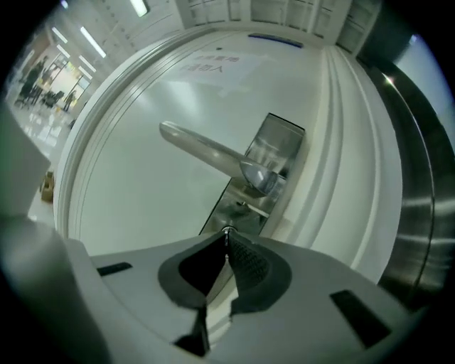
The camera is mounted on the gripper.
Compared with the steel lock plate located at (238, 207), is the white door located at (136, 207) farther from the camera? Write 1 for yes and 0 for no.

1

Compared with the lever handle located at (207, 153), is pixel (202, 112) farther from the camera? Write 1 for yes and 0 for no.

1

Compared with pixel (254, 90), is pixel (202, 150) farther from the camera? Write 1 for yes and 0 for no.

0

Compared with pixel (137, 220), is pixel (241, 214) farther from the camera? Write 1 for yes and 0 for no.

0

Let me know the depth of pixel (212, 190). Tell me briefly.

The range from the camera to pixel (212, 190) is 15.2 cm.

